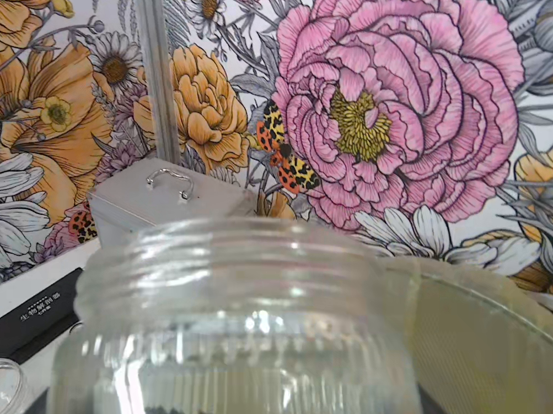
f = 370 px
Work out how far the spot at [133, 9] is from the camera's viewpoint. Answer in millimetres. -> Its depth is about 678 mm.
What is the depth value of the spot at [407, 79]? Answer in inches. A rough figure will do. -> About 18 in.
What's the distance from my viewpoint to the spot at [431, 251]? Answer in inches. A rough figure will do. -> Estimated at 21 in.
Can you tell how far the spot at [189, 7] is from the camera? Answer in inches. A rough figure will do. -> 25 in.
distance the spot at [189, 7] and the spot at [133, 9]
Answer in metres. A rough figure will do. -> roughly 0.13 m
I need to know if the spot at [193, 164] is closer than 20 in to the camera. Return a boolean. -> False
